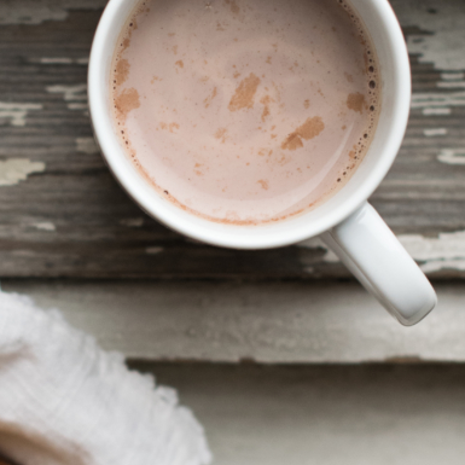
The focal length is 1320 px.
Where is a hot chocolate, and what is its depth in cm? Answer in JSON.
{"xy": [245, 89], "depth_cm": 35.8}
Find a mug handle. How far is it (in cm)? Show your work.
Position in the image: (382, 265)
Opposite edges: (344, 219), (426, 315)
Size in the image = sqrt((426 - 344)**2 + (315 - 219)**2) = 126 px
Physical size ~ 3.3 cm
Depth = focal length * physical size / size in the image = 1320 * 3.3 / 126 = 34.6 cm
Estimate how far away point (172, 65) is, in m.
0.36
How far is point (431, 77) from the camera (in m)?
0.40
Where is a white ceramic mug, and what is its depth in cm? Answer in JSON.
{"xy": [343, 203], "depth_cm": 34.6}
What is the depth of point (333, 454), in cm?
43.4
